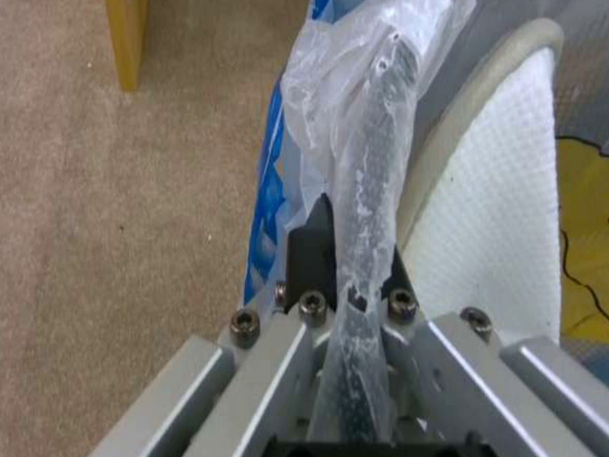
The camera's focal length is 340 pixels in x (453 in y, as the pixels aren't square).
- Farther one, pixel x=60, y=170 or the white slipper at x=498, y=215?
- That would be pixel x=60, y=170.
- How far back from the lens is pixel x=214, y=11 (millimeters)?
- 688 millimeters.
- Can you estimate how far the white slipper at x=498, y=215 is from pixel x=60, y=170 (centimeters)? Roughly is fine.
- Roughly 51 centimeters in a straight line.
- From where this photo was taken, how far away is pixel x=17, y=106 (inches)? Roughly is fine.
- I'd say 19 inches.
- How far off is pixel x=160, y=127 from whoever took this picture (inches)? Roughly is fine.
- Pixel x=160, y=127 sits about 21 inches away.
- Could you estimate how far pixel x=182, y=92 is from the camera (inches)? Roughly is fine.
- About 22 inches.
